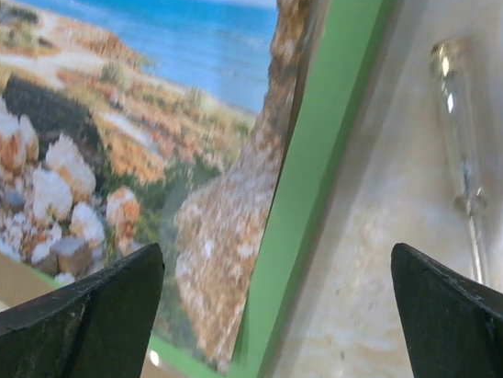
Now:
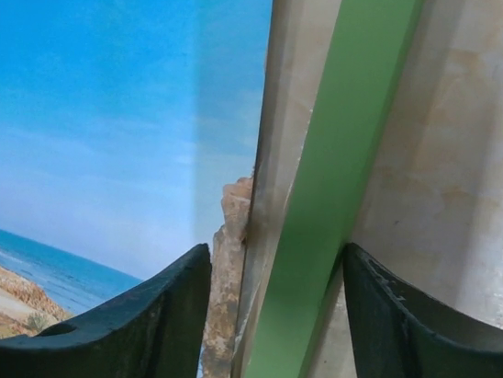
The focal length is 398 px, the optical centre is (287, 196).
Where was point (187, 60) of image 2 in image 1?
out of view
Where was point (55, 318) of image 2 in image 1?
[128, 65]
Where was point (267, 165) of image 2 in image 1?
out of view
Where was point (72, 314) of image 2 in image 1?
[144, 57]
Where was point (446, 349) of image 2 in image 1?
on the gripper
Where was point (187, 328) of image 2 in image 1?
on the gripper
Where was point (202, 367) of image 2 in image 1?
[267, 82]
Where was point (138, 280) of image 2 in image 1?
[212, 1]
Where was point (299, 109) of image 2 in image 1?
out of view
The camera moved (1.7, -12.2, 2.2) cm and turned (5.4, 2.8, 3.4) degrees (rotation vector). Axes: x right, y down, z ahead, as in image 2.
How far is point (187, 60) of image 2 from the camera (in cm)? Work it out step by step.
Same point in image 1: out of view, so can't triangulate
Depth ≈ 15.9 cm
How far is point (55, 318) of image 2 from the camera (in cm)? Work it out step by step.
Same point in image 1: (128, 65)
Lens distortion: small
Without the rotation = (128, 65) rotated by (-5.4, -2.8, -3.4) degrees = (103, 113)
Shift in y = 113 − 318 = -205 px
Pixels from centre = 113 − 196 = -83 px
Depth = (focal length × move down − pixels from centre × move ahead) ÷ shift = (398 × (-12.2) − (-83) × 2.2) ÷ (-205) = (-4855.6 − (-182.6)) ÷ (-205) = -4673 ÷ (-205) = 22.8 cm
